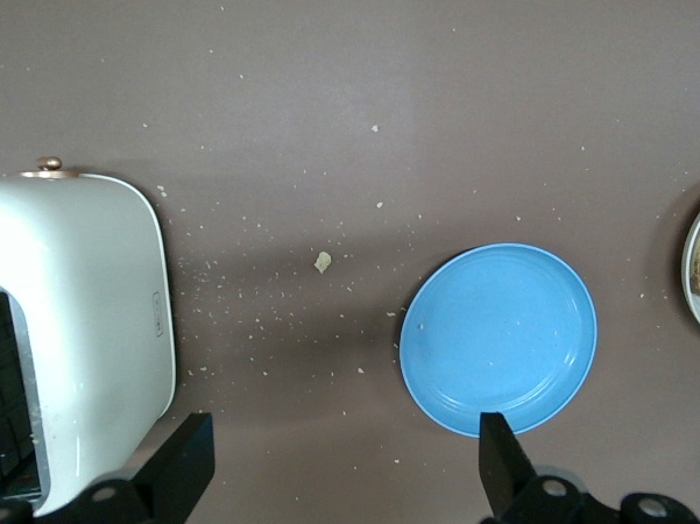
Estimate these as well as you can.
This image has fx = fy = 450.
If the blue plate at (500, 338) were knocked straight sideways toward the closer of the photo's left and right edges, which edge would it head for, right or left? right
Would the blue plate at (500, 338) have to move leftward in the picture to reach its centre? yes
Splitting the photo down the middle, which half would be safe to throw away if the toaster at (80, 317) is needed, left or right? right
